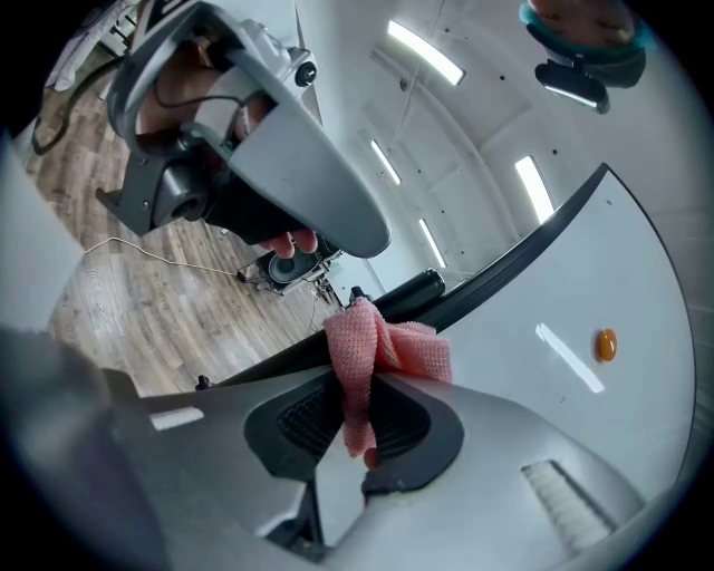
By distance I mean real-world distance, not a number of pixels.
Input: how far between the point at [237, 365] and the point at [406, 255]
Output: 4.4 m
Input: Please verify whether the lens is less than 1.5 m from the point at [463, 196]. (yes/no)
Output: no
Input: The point at [353, 142] is how far from the point at [404, 267]?
Output: 3.9 m
Input: Now find how far the point at [345, 145] is from the point at [463, 196].
Output: 3.6 m
Input: Less than 2.4 m from the camera: is that where the point at [345, 145] is? (yes/no)
Output: no
